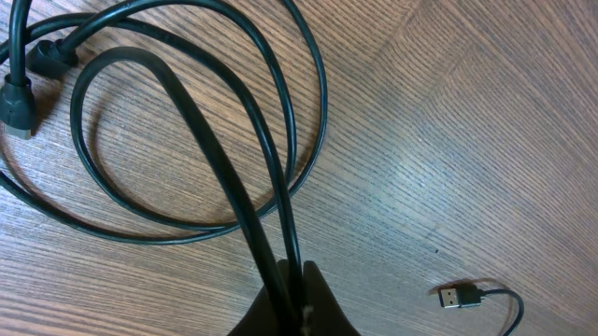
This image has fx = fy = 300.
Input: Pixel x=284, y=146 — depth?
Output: Looks like 14.6cm.
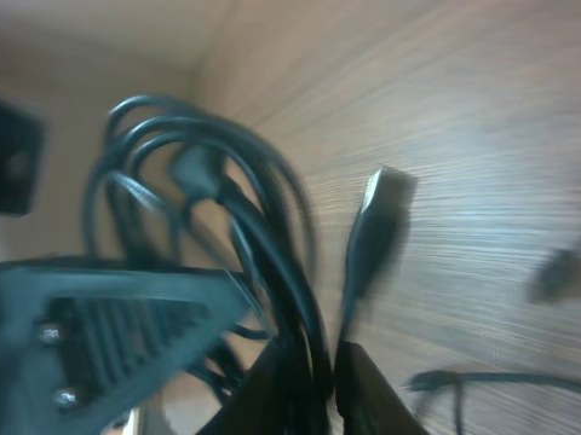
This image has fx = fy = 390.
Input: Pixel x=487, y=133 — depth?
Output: Looks like 22.5cm.
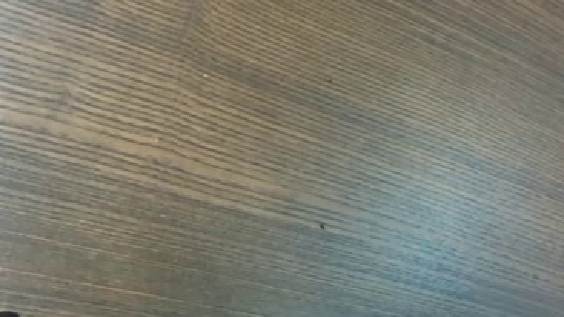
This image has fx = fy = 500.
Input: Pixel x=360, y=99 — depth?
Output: Looks like 23.1cm.
